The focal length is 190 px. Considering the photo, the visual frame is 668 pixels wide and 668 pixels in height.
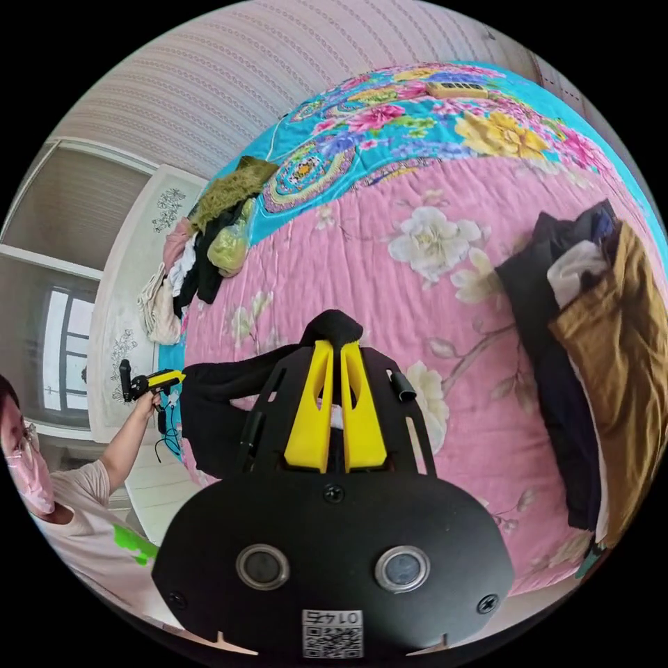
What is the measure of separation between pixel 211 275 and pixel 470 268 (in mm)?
584

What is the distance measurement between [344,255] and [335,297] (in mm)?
66

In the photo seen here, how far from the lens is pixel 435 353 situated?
0.196 m

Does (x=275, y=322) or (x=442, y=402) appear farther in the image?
(x=275, y=322)

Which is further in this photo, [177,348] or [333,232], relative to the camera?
[177,348]

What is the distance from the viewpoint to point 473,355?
0.565ft

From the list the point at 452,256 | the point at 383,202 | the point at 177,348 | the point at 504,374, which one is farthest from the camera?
the point at 177,348

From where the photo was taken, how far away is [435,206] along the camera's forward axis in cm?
20.3

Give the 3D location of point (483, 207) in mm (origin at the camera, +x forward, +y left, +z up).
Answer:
(168, -194, 170)

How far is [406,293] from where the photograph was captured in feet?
0.715

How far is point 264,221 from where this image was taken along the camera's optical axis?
41.1cm

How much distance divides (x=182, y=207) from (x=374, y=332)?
141.4 cm

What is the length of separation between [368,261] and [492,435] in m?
0.259

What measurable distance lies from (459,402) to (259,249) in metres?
0.471

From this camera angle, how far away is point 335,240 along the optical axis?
288 millimetres

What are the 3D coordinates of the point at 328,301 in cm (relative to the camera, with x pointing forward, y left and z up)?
(27.7, 0.4, 5.6)

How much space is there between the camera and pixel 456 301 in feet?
0.608

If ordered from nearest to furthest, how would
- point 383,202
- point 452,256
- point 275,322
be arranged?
point 452,256, point 383,202, point 275,322

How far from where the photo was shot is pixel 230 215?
0.400 m

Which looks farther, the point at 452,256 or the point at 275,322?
the point at 275,322

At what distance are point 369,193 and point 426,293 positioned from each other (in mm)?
206

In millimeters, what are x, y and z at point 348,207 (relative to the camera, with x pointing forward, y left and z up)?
(286, -28, 226)

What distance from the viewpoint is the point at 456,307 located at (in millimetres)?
185
